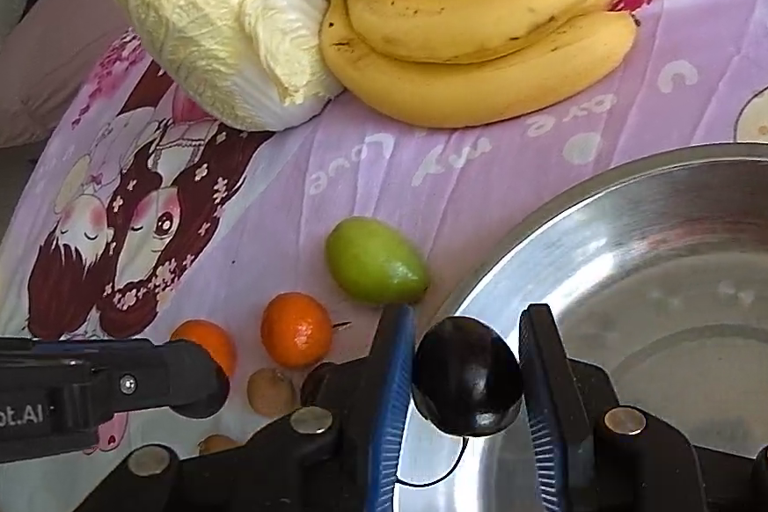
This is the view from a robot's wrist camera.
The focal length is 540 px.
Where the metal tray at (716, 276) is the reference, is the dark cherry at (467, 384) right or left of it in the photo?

left

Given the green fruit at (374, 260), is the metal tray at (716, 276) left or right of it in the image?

right

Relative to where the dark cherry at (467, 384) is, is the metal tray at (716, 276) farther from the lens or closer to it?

farther

